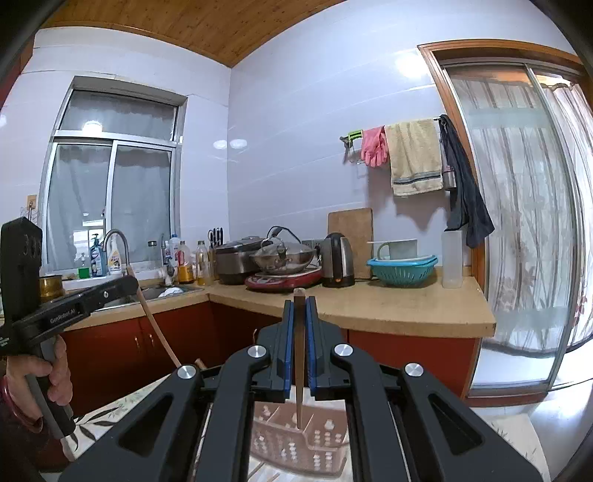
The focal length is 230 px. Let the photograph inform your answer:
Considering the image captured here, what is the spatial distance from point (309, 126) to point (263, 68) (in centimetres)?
93.4

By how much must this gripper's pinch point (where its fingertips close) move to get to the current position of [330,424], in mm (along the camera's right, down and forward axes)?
(50, 243, 153)

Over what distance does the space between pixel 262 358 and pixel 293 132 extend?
5.006 feet

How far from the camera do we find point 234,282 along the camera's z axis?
1.180 m

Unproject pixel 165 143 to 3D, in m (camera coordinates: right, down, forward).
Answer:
(-1.071, -0.855, 1.447)

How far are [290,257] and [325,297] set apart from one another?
0.826 ft

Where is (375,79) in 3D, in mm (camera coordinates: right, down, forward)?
(442, -987, 985)

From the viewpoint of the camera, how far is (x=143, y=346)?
729 mm

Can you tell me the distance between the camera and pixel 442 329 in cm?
43.4

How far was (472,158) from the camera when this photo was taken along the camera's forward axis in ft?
2.398

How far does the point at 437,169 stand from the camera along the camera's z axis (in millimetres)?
821

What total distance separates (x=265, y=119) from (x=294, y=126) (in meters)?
0.318

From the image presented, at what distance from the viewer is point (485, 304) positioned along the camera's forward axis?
47.1cm

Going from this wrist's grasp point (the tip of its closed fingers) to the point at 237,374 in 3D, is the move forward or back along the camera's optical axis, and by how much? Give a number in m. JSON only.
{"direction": "back", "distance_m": 0.064}

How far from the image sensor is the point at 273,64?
1.441 m

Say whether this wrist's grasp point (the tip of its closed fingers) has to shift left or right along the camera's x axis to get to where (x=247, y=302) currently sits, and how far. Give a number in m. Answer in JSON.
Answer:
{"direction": "left", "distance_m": 0.203}

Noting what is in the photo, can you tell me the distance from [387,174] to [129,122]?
1962 mm

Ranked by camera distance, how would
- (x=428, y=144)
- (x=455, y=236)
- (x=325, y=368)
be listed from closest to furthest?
(x=325, y=368), (x=455, y=236), (x=428, y=144)

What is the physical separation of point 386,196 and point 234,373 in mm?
1132

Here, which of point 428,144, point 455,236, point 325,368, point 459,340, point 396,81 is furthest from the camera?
point 396,81

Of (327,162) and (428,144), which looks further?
(327,162)

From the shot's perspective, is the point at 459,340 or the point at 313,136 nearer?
the point at 459,340

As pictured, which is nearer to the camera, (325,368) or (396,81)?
(325,368)

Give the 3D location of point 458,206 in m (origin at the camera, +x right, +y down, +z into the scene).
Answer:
(0.657, -0.178, 0.758)

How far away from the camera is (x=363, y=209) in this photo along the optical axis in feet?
3.672

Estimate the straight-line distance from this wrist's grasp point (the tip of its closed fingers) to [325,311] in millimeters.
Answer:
550

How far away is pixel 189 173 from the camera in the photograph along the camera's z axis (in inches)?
60.30
